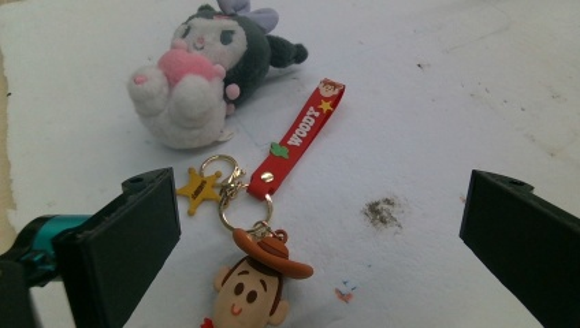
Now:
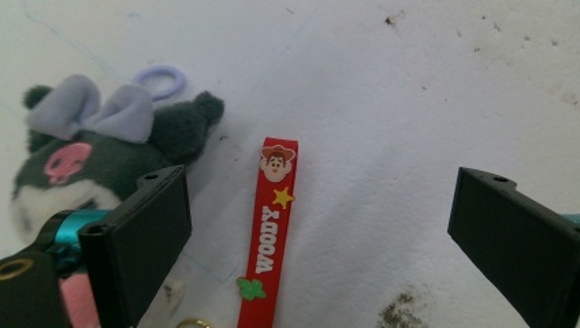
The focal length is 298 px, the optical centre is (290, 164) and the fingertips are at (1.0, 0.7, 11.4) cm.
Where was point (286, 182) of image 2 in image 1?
[331, 98]
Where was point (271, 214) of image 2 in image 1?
[314, 112]
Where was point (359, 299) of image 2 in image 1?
[353, 190]
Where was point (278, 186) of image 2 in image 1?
[325, 99]
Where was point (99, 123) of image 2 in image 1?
[246, 14]
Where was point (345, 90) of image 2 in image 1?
[382, 84]
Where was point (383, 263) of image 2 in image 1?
[379, 176]
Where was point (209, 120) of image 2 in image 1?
[296, 56]
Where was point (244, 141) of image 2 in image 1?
[307, 84]
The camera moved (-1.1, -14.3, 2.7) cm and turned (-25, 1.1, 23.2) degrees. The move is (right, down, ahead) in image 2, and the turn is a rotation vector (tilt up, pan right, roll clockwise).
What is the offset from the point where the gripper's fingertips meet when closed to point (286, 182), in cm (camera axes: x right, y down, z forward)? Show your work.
Same point in image 1: (331, 98)
Lens distortion: small
Corrected for the turn = (331, 98) rotated by (25, -1.1, -23.2) degrees = (268, -74)
Shift in y = -74 − 182 = -256 px
Pixels from centre = -74 − 164 = -238 px
Depth = (focal length × move down − pixels from centre × move ahead) / shift = (298 × (-14.3) − (-238) × 2.7) / (-256) = (-4261.4 − (-642.6)) / (-256) = -3618.8 / (-256) = 14.1 cm
Right of the camera = (x − centre x) × depth / focal length = (286 − 290) × 14.1 / 298 = -0.2 cm
Down from the camera = (y − centre y) × depth / focal length = (182 − 164) × 14.1 / 298 = 0.9 cm
Offset = (right, down, depth) − fingertips = (-0.2, 0.9, 14.1) − (1.0, 0.7, 11.4) = (-1.2, 0.2, 2.7) cm
Between the fingers? no
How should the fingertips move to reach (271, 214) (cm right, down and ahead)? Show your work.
Same point in image 1: (314, 112)
Lens distortion: small
Corrected for the turn = (314, 112) rotated by (25, -1.1, -23.2) degrees = (256, -45)
Shift in y = -45 − 214 = -259 px
Pixels from centre = -45 − 164 = -209 px
Depth = (focal length × move down − pixels from centre × move ahead) / shift = (298 × (-14.3) − (-209) × 2.7) / (-259) = (-4261.4 − (-564.3)) / (-259) = -3697.1 / (-259) = 14.3 cm
Right of the camera = (x − centre x) × depth / focal length = (271 − 290) × 14.3 / 298 = -0.9 cm
Down from the camera = (y − centre y) × depth / focal length = (214 − 164) × 14.3 / 298 = 2.4 cm
Offset = (right, down, depth) − fingertips = (-0.9, 2.4, 14.3) − (1.0, 0.7, 11.4) = (-1.9, 1.7, 2.9) cm
Between the fingers? no
